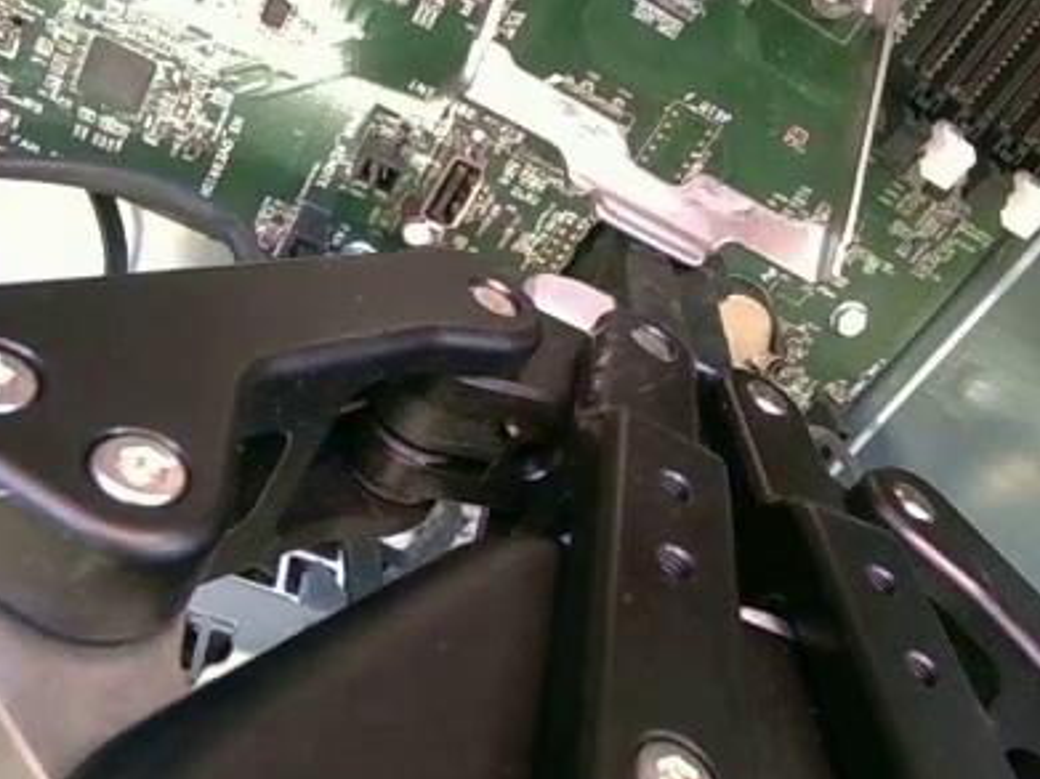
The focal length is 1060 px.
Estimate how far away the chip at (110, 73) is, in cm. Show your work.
True span ≈ 1.1 cm
Edges: (83, 62), (147, 88)
Span in the image = √((147 − 83)² + (88 − 62)²) = 69 px
Depth = focal length × true span / span in the image = 1060 × 1.1 / 69 = 16.9 cm
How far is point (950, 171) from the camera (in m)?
0.183
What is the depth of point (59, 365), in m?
0.074
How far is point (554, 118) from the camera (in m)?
0.190
